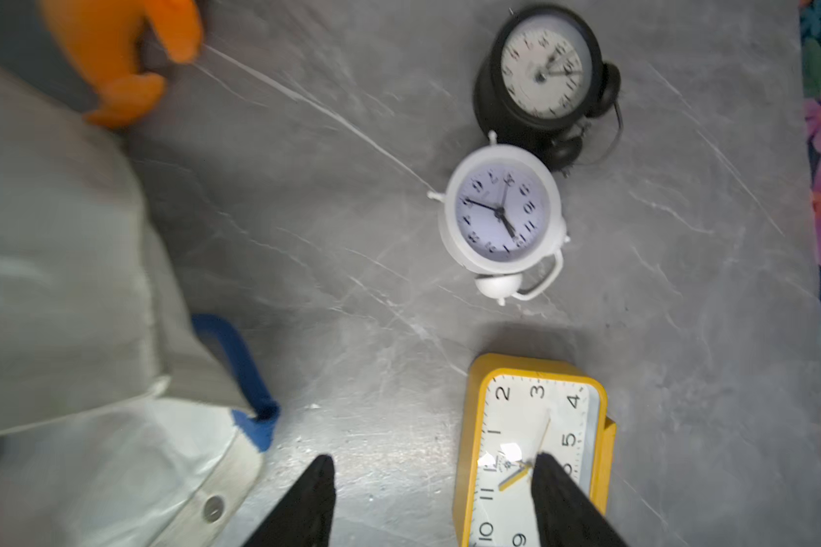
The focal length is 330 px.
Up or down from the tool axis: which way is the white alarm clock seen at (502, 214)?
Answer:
up
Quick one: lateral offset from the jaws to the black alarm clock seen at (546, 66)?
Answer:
right 77 mm
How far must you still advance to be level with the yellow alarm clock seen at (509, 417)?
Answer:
107 mm
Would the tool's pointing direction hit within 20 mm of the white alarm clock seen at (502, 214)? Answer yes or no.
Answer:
no
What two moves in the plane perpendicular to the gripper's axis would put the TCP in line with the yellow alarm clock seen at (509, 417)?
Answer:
right 59 mm, down 94 mm
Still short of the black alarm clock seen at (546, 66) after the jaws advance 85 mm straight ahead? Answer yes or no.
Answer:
yes
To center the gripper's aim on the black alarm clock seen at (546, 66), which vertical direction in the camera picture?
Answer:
up
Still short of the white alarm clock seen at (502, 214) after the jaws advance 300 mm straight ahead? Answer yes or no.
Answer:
no
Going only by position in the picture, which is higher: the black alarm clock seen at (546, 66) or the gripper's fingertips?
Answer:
the black alarm clock seen at (546, 66)
